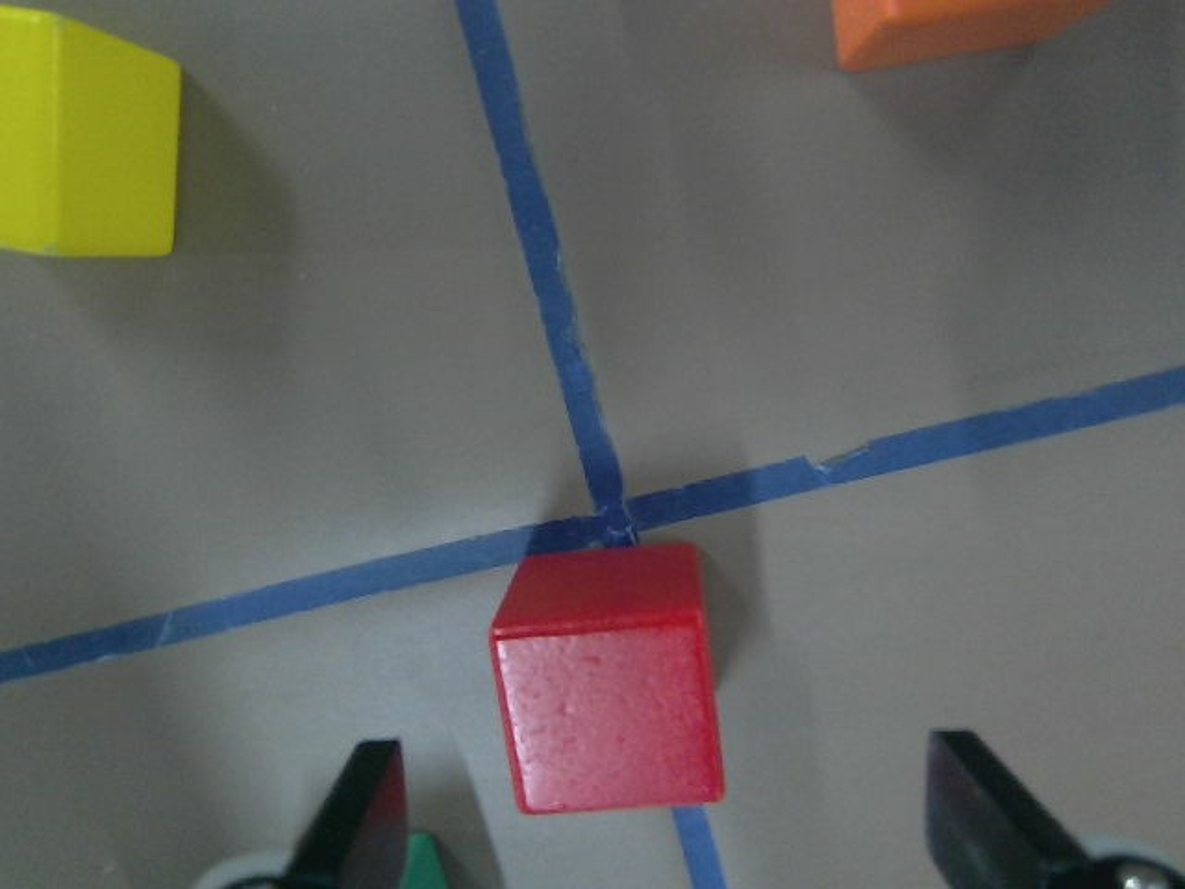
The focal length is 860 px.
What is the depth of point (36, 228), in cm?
18.1
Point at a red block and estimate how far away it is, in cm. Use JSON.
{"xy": [598, 634], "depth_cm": 19.5}
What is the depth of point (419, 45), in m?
0.216
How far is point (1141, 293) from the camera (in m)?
0.215
